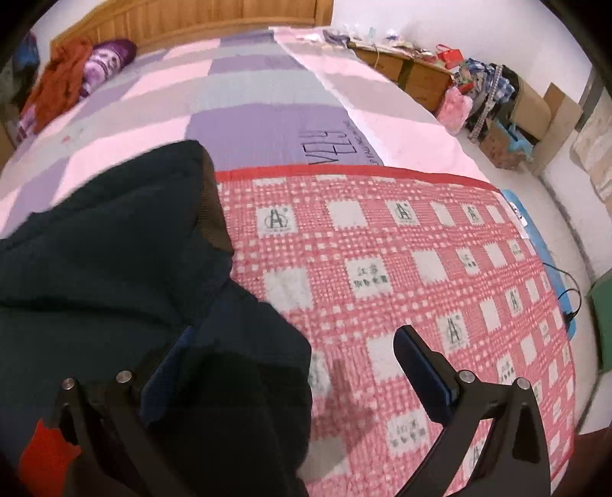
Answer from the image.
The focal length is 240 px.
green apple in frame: no
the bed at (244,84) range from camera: 49 centimetres
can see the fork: no
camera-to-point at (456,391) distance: 6 centimetres
